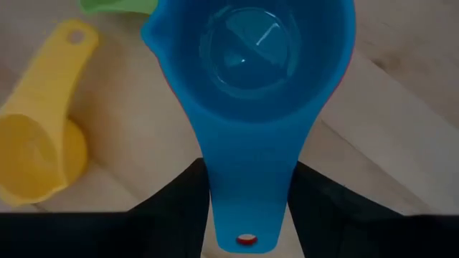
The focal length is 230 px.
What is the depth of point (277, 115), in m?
0.078
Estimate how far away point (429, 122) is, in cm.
14.3
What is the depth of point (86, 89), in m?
0.176
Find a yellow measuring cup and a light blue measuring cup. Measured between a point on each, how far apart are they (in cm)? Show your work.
Yellow measuring cup: at (44, 156), depth: about 18.0 cm
Light blue measuring cup: at (252, 54), depth: about 8.6 cm
Gap across the image: about 16.2 cm
Depth gap = 18.0 - 8.6 = 9.4 cm
Straight-line distance = sqrt(gap across the image^2 + depth gap^2) = sqrt(16.2^2 + 9.4^2) = 18.7 cm
